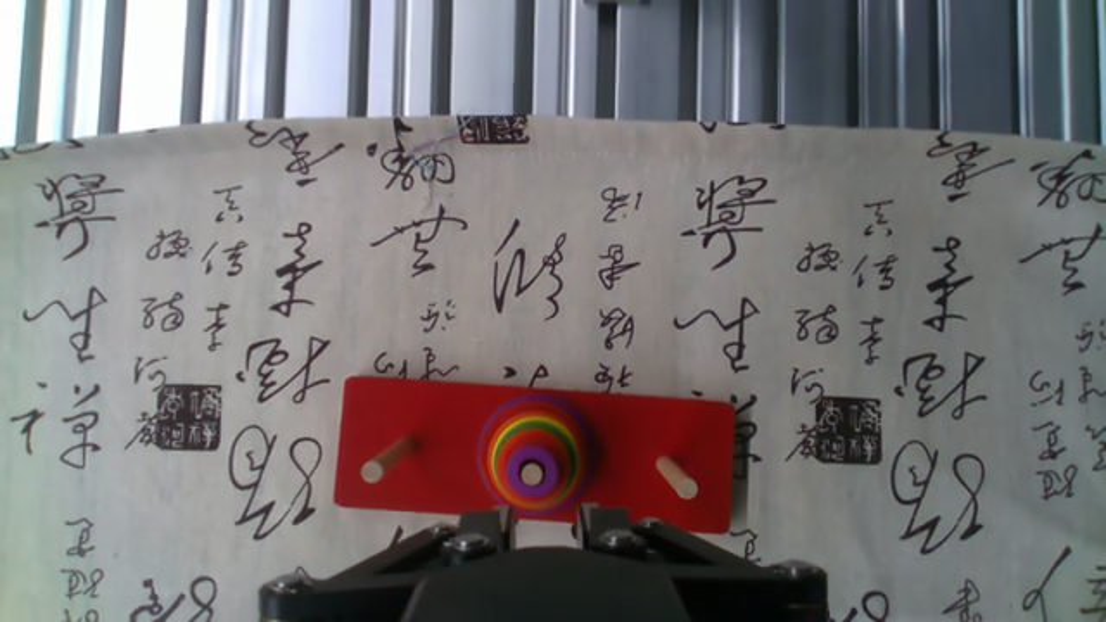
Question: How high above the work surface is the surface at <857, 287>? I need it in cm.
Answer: approx. 0.0 centimeters

